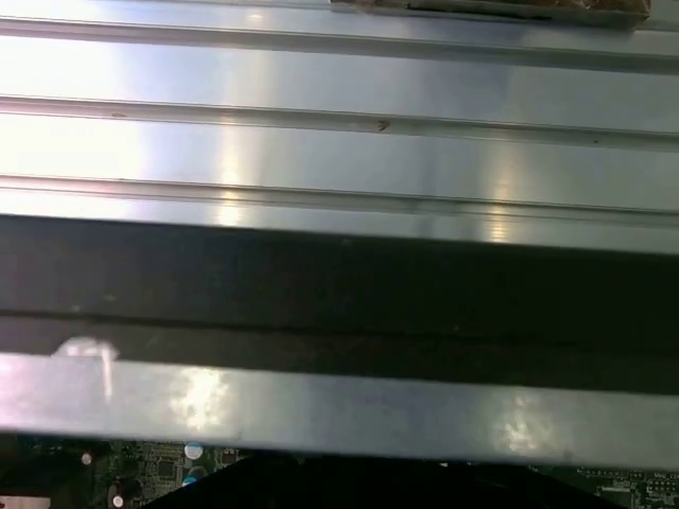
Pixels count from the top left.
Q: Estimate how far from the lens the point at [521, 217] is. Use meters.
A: 0.216
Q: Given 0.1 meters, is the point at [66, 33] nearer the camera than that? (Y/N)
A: N
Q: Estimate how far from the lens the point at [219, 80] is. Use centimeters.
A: 21.5
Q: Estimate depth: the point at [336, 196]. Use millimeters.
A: 216
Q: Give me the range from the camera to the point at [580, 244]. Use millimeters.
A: 212
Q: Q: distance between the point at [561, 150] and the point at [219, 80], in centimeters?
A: 18.1
